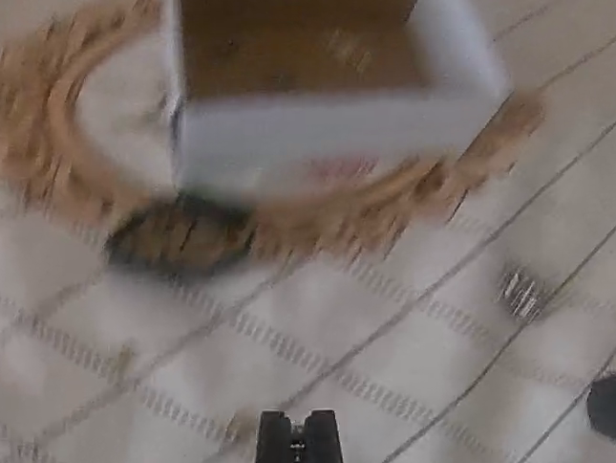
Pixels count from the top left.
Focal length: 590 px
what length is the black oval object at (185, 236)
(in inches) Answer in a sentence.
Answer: That's around 3.1 inches.
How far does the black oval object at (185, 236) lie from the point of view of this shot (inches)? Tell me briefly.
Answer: Roughly 12.3 inches from the viewpoint.
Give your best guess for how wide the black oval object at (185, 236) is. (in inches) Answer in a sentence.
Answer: It measures about 1.8 inches.
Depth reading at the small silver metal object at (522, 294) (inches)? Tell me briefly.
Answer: 13.3 inches or so.
